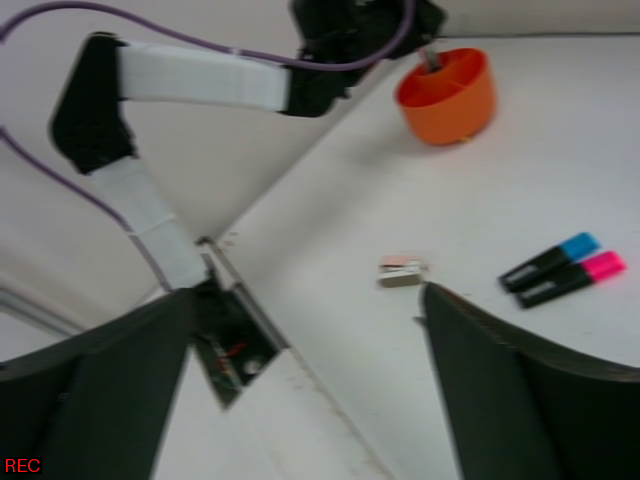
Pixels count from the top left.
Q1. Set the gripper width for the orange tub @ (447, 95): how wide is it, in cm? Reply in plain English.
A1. Width-wise, the orange tub @ (447, 95) comes in at 14.5 centimeters.

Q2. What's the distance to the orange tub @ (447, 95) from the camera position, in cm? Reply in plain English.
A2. The depth of the orange tub @ (447, 95) is 61.7 centimeters.

